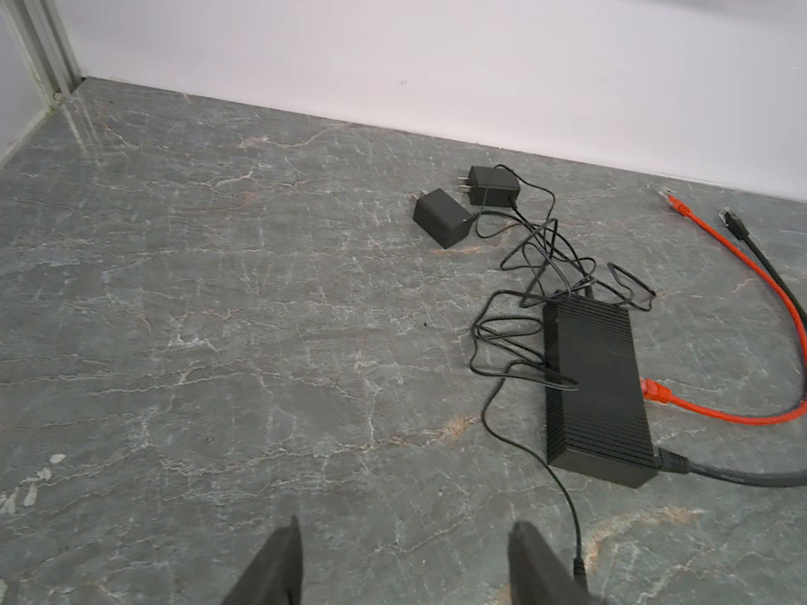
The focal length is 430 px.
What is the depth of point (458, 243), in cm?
43.2
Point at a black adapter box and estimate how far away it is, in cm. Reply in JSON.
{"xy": [441, 215], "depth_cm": 41.3}
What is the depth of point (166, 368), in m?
0.307
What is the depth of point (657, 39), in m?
0.484
